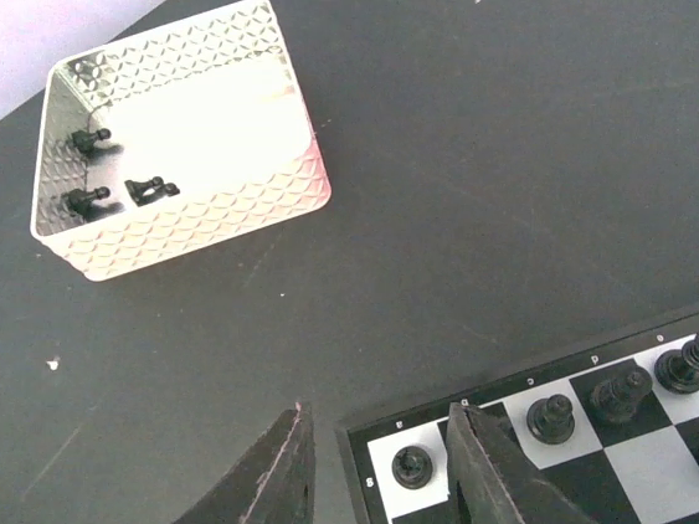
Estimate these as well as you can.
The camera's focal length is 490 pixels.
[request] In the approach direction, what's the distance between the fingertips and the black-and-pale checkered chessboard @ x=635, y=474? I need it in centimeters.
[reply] 7.0 cm
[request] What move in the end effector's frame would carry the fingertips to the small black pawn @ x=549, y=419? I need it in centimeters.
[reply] Right: 6.9 cm, down: 6.8 cm, forward: 7.6 cm
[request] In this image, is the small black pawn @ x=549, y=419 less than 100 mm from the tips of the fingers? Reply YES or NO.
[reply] NO
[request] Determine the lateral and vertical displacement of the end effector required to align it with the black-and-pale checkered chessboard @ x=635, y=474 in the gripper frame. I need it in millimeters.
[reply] Right: 106 mm, down: 91 mm
